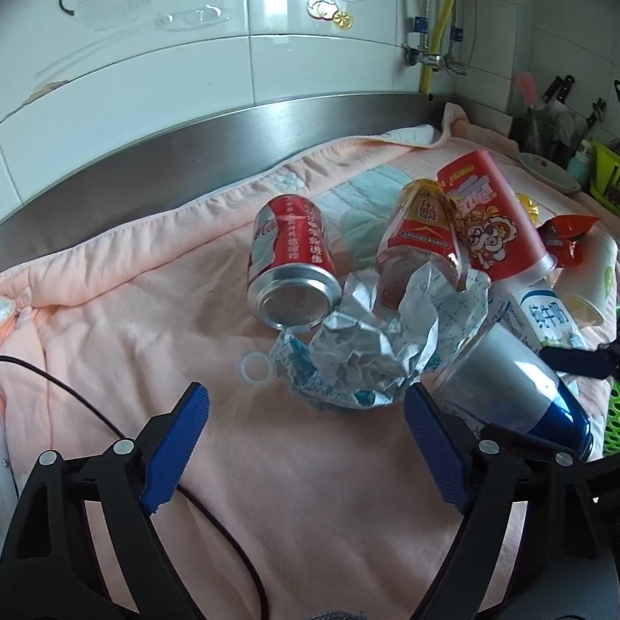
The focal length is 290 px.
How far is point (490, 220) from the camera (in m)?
0.190
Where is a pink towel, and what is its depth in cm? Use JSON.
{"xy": [340, 517], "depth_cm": 13.5}
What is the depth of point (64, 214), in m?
0.231
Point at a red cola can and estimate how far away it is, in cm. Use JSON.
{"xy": [293, 289], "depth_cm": 18.4}
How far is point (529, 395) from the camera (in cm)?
11.6
